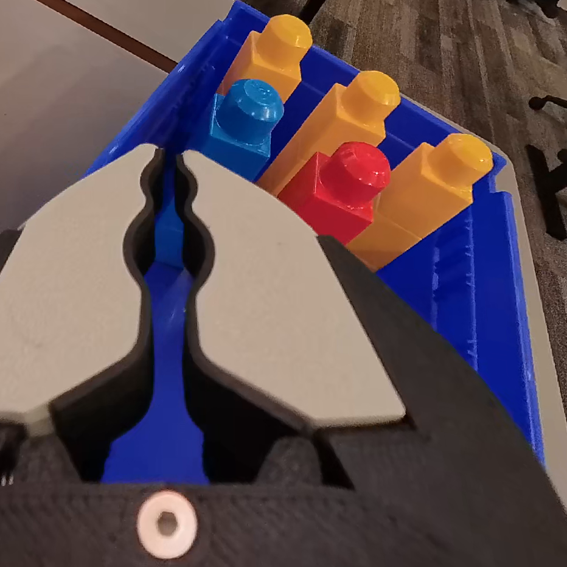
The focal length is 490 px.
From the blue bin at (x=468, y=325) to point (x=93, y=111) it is 27.5 cm.
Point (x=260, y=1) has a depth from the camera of 209.6 cm.
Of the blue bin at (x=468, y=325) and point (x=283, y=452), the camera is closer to point (x=283, y=452).
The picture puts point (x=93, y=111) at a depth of 32.7 cm.
